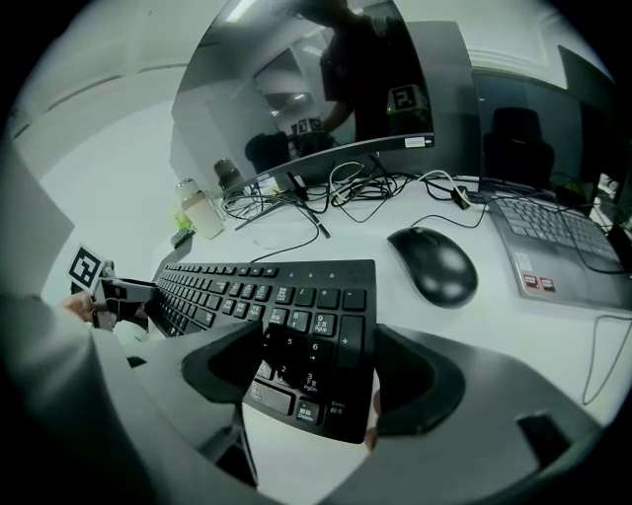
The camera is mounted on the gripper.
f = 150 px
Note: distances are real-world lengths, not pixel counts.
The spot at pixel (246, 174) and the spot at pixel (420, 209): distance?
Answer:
Straight line: 38.2 cm.
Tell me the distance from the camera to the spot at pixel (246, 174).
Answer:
The depth is 32.4 cm.
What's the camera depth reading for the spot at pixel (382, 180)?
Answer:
That's 32.9 cm.
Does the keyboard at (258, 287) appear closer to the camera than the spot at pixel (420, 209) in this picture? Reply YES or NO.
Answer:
YES
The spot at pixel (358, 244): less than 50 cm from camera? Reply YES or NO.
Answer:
YES
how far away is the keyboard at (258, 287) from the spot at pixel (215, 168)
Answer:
Estimated: 45.4 cm.
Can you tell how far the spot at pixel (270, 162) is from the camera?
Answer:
The camera is 26.5 cm from the spot at pixel (270, 162).
